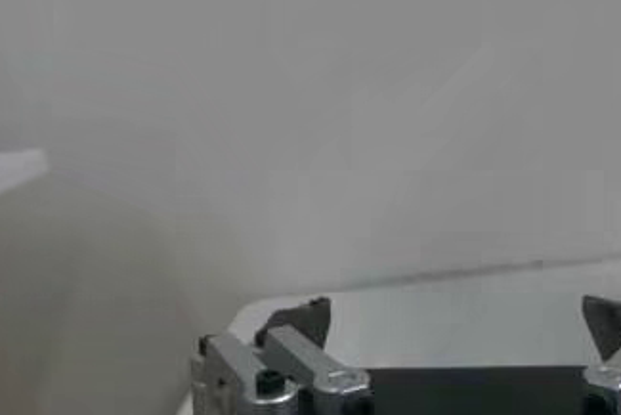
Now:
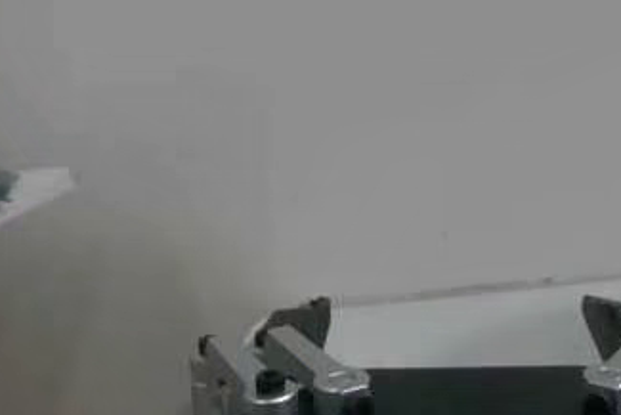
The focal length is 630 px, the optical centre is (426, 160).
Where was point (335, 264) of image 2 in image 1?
[323, 248]
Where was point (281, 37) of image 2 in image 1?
[266, 13]
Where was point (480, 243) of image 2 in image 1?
[471, 225]
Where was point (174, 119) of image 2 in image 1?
[156, 99]
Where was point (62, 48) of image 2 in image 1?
[38, 26]
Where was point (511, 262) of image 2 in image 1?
[502, 244]
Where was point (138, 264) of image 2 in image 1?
[120, 249]
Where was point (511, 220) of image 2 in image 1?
[502, 201]
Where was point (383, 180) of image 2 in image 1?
[371, 161]
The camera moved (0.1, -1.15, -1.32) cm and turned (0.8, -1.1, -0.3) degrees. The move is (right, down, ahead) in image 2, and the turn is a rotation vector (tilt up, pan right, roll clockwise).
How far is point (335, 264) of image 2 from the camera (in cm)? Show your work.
Match in image 1: (323, 248)
Lens distortion: small
With the camera's turn undone = (323, 248) rotated by (-0.8, 1.1, 0.3) degrees = (335, 256)
Shift in y = 256 − 264 = -8 px, too small to triangulate
Estimated depth ≈ 68.7 cm
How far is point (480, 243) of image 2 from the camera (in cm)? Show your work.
Match in image 1: (471, 225)
Lens distortion: small
With the camera's turn undone = (471, 225) rotated by (-0.8, 1.1, 0.3) degrees = (483, 234)
Shift in y = 234 − 243 = -9 px, too small to triangulate
Estimated depth ≈ 67.5 cm
